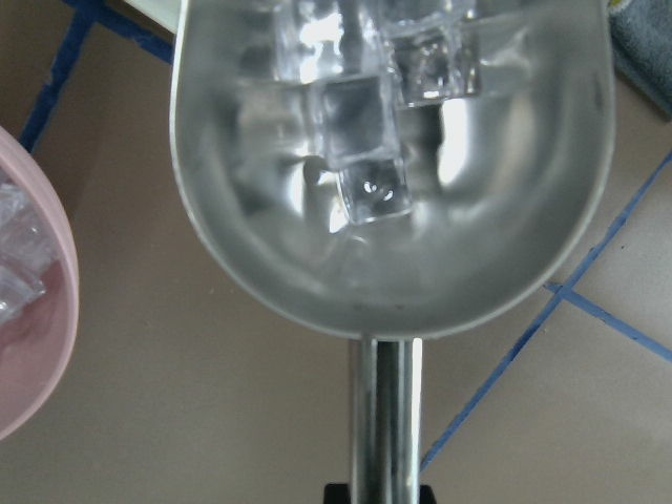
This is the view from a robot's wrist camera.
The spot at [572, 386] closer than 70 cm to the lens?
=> yes
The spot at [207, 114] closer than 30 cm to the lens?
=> yes
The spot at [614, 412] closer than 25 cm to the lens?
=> no
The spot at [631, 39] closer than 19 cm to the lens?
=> no
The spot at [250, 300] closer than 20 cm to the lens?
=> no
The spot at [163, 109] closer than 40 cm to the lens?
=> yes
